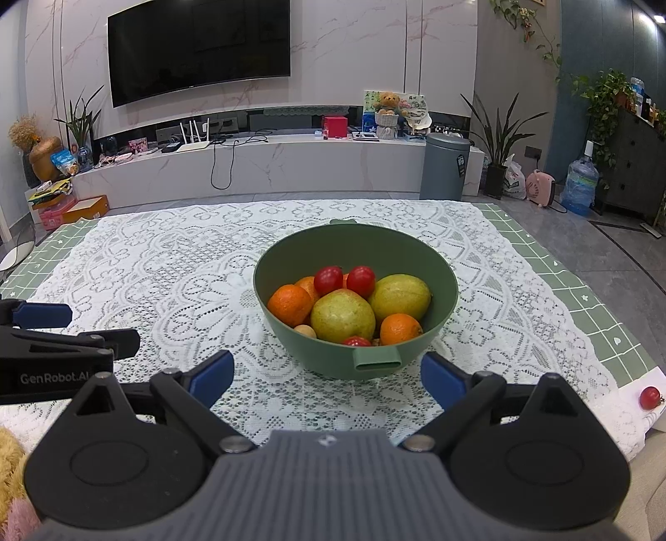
1. Depth of the grey bin at (446, 167) from the viewer? (in feet) No need to be exact.
5
2. Depth of the long marble console at (258, 167) from the viewer? (in feet) No need to be exact.
6
3. Depth of the green bowl at (441, 266) from the viewer? (in feet) No need to be exact.
1
4. Depth of the wall-mounted television at (200, 50) from the viewer? (in feet) No need to be exact.
5
5. Depth of pixel (476, 110) from the viewer? (in feet) No need to be exact.
6
6. Depth of pixel (551, 355) from the viewer? (in feet) No need to be exact.
1
7. I'd like to know the distance between the green bowl at (441, 266) and the grey bin at (446, 167). (in feet) No need to be exact.
5
8. Verify: pixel (90, 282) has smaller depth from the camera than pixel (399, 479).
No.
